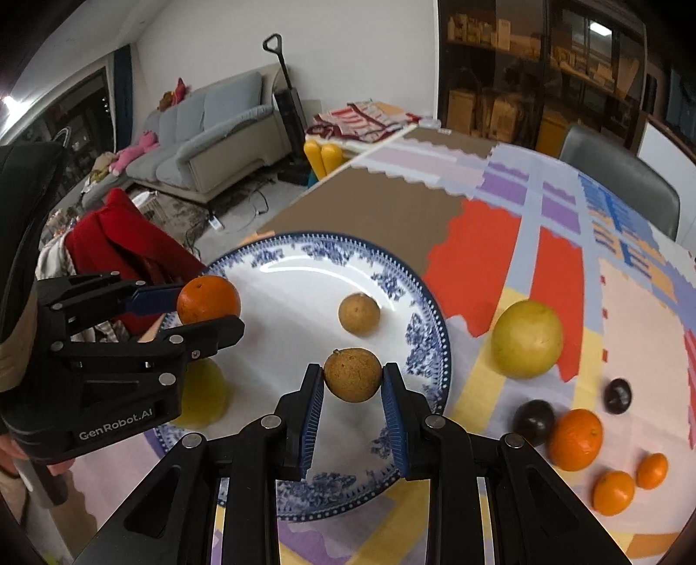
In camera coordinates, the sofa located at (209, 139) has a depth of 46.6 inches.
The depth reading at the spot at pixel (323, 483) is 4.6 inches.
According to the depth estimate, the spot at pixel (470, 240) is 9.2 inches from the camera.
